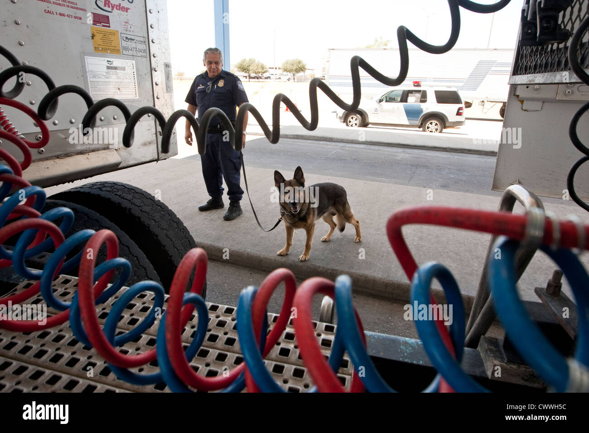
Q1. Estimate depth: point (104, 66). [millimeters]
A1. 2140 mm.

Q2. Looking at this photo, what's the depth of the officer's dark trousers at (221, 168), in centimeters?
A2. 416.2 cm.

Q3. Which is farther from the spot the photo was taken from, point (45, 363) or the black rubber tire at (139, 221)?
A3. The black rubber tire at (139, 221).

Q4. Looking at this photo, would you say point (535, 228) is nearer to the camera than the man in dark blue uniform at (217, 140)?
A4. Yes.

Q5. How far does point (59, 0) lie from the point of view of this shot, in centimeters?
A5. 192.6 cm.

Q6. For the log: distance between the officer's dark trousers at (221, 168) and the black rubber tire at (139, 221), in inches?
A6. 81.6 in.

